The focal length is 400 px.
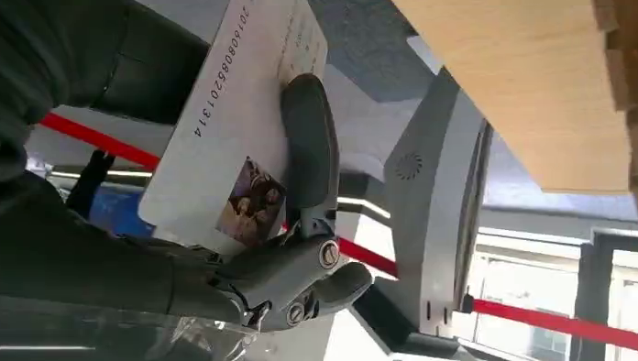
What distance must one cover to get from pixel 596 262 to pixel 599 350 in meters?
0.595

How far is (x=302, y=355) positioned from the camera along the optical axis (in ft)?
10.154

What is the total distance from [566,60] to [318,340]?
3.083m

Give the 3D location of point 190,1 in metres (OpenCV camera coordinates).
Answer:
(-0.546, -0.760, 1.630)

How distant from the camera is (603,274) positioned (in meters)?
2.907

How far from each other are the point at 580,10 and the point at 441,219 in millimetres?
1059

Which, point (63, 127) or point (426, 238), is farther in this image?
point (426, 238)

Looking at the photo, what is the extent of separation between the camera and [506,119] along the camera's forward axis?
355mm

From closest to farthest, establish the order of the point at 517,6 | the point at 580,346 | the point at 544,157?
the point at 517,6, the point at 544,157, the point at 580,346

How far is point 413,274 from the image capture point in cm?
114.2

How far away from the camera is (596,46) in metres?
0.244

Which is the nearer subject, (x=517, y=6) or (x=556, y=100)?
(x=517, y=6)

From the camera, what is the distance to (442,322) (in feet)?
3.877

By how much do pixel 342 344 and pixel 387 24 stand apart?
8.213 ft

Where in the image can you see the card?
[233,130]

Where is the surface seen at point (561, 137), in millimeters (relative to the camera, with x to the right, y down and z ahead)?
(218, -39, 363)

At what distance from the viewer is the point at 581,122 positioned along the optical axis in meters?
0.329

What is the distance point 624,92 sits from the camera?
0.111m
